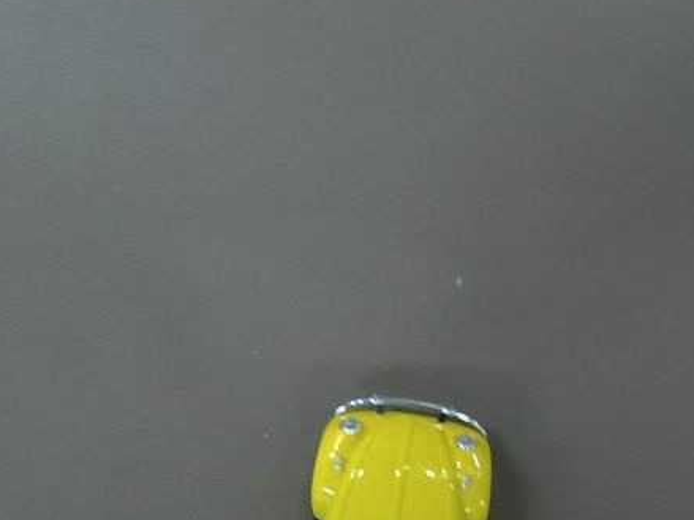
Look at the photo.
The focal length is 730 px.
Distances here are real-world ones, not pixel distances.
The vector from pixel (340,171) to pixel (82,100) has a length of 84 mm.
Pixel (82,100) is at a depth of 237 mm.
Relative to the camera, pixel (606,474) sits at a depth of 208 mm.
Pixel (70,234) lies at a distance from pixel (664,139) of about 184 mm.
